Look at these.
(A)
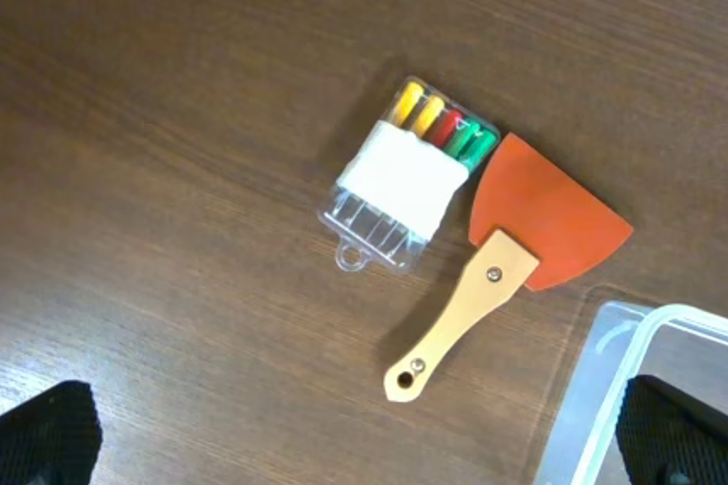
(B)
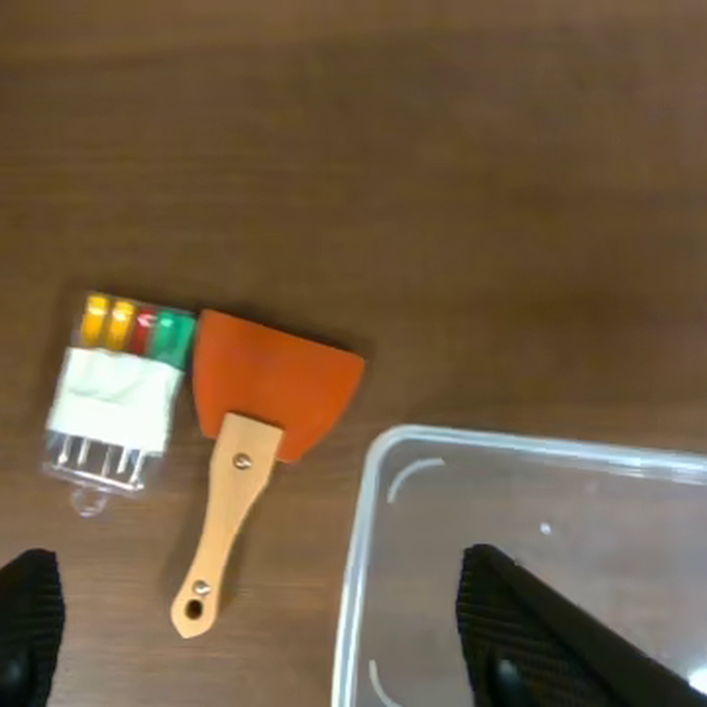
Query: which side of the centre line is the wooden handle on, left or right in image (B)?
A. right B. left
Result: B. left
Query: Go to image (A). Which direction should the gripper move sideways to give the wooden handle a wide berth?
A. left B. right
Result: A. left
